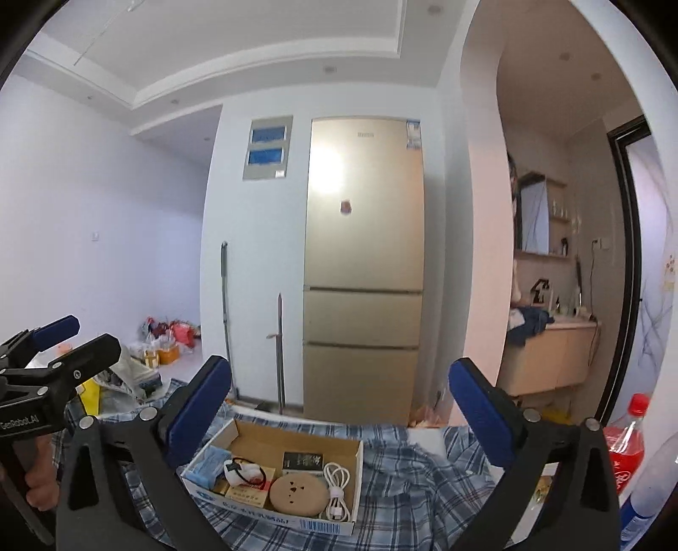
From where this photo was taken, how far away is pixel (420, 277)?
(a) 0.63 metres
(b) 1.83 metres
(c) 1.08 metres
(c)
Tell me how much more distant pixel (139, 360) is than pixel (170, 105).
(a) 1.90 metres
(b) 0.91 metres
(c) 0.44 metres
(c)
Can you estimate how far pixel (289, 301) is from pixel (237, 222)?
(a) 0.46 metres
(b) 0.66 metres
(b)
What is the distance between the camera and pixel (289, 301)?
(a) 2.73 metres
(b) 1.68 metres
(b)
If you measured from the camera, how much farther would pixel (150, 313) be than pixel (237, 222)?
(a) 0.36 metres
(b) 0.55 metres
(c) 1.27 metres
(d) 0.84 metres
(d)
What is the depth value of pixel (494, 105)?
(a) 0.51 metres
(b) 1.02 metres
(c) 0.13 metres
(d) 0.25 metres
(b)
